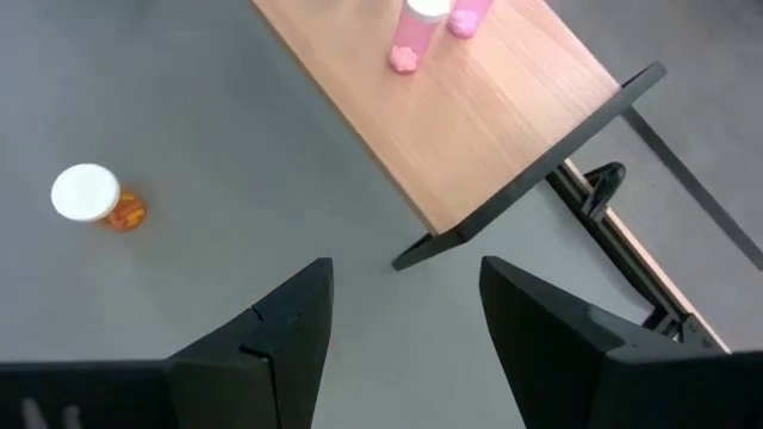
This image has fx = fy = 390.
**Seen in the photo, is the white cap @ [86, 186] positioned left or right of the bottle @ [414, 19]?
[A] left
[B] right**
[A] left

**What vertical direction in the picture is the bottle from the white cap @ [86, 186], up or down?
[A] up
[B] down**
[A] up

